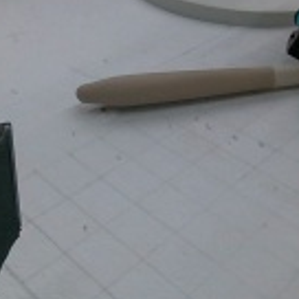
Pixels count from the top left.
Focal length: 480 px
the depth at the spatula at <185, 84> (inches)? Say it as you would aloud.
Eleven inches
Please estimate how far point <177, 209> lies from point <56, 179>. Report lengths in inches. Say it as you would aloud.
Two inches
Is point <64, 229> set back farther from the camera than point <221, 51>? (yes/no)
No
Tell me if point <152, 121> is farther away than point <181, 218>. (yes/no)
Yes
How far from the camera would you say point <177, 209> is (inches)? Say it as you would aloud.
Eight inches
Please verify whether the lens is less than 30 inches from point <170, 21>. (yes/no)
Yes
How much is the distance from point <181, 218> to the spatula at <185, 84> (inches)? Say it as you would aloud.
Four inches
